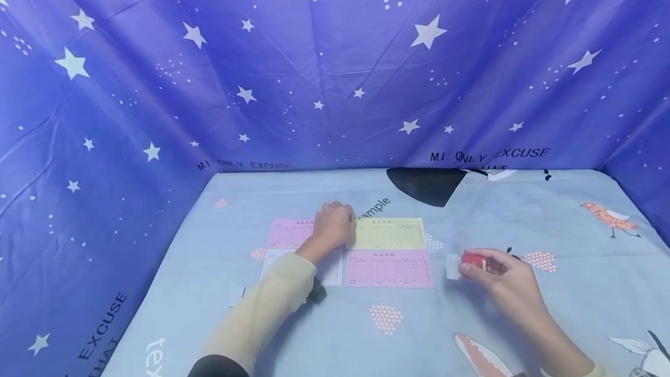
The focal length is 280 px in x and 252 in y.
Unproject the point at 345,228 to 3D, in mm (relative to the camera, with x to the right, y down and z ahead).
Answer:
(20, 88, 550)

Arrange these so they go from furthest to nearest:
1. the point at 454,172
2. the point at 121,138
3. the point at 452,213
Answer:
the point at 454,172, the point at 452,213, the point at 121,138

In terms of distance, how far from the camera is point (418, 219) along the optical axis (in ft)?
2.030

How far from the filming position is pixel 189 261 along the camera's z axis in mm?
611

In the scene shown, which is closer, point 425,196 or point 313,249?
point 313,249

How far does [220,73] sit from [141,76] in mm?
152

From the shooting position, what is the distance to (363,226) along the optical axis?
2.049ft

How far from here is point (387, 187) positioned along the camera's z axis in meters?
0.692

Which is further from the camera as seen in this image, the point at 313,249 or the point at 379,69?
the point at 313,249

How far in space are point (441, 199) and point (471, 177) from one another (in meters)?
0.103

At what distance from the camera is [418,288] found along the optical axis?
1.725 ft

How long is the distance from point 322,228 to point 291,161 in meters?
0.251

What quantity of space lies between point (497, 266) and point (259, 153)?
1.879 ft

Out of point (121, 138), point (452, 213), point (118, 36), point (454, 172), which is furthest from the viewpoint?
point (454, 172)

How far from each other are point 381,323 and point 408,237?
197 mm

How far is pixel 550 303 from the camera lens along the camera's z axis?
0.480 metres

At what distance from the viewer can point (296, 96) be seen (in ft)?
1.718

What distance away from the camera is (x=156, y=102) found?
0.578 meters

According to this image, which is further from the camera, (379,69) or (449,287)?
(449,287)

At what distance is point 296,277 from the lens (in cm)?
44.7

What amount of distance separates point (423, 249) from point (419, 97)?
333mm

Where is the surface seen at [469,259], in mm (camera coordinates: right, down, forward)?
(209, 124, 438)

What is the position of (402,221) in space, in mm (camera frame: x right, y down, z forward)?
(151, 80, 619)
